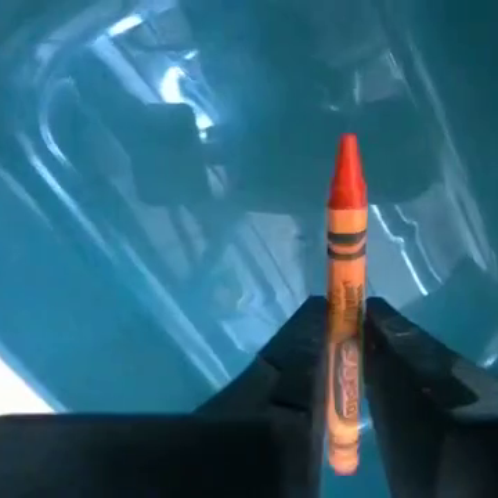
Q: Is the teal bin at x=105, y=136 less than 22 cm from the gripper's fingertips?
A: yes
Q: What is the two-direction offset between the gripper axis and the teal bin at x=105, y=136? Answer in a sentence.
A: To center the teal bin at x=105, y=136 on the tool axis, the gripper moves 7.1 cm to the left and 4.0 cm up.
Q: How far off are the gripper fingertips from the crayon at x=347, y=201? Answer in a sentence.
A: The gap from the gripper tips to the crayon at x=347, y=201 is around 3.5 cm.
